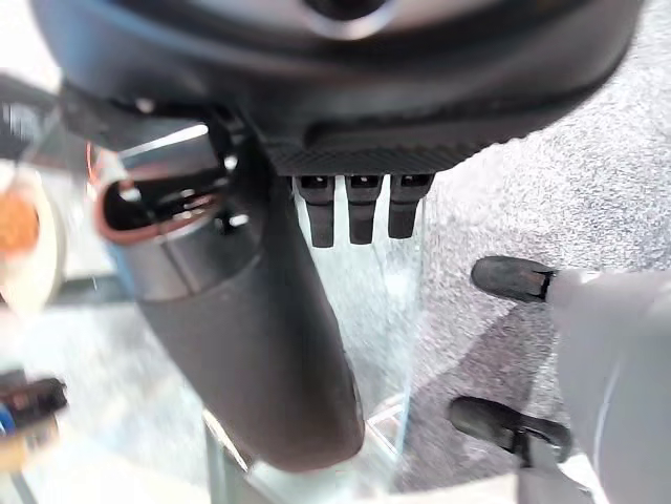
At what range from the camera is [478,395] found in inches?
23.87

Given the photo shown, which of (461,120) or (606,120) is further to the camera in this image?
(606,120)

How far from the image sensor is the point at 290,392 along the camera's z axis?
0.310ft

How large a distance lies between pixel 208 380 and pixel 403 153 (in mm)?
76

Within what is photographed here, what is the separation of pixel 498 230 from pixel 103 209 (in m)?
0.64

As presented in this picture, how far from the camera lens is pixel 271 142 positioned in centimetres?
6.3

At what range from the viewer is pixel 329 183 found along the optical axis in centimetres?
11.3

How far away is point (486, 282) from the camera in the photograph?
1.898ft

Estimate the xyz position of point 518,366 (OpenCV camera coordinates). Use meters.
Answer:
(0.340, 0.194, 0.583)

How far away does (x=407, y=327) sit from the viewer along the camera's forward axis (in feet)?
2.02

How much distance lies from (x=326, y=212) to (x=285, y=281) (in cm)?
6.9

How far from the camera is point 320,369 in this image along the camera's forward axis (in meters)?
0.10

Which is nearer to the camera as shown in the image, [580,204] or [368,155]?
[368,155]

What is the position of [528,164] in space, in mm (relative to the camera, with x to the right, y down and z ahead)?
(351, -175, 570)

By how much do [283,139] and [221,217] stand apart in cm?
2.0

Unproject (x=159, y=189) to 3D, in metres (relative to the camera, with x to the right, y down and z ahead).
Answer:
(-0.034, -0.014, 0.062)

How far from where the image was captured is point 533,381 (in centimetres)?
57.6

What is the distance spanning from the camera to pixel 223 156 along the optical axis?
0.06 m

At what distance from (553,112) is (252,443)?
112 mm

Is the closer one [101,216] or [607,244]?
[101,216]

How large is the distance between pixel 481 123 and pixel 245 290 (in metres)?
0.06
